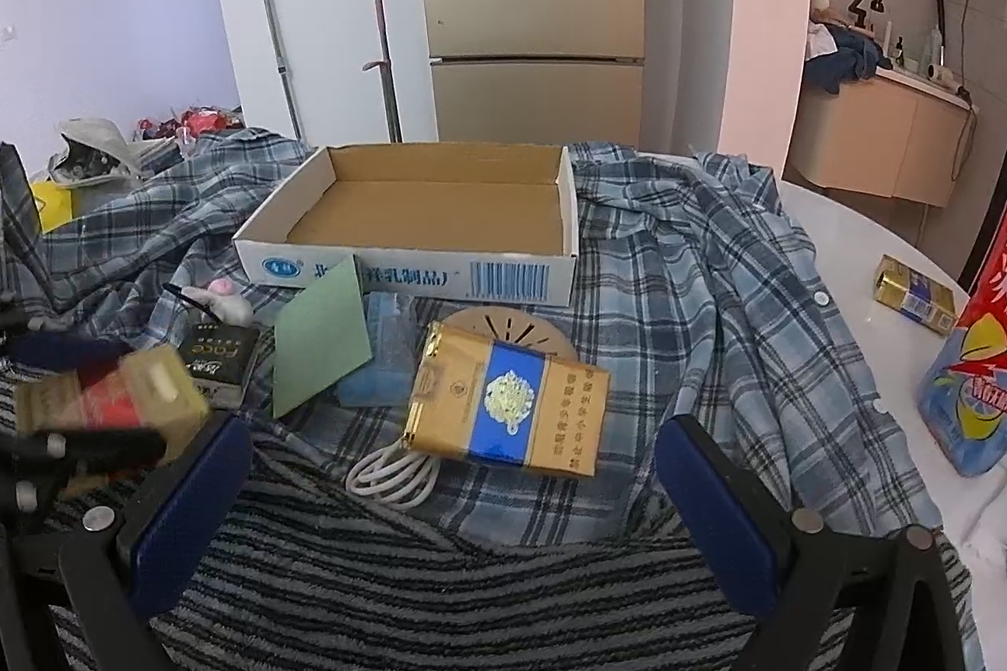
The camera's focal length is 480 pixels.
The box near [497, 402] is where the striped cloth near [696, 286] has to end up. Which way does it move, left or right?
a. right b. left
b
With the gripper camera view in mind, would the box near [497, 402] be wider than 9 cm?
a. Yes b. No
b
To reach the box near [497, 402], which is stationary, would the striped cloth near [696, 286] move closer to the camera or farther from the camera?
a. farther b. closer
b
Regarding the picture, is the box near [497, 402] down or up from the striped cloth near [696, 286]?
a. down b. up
a
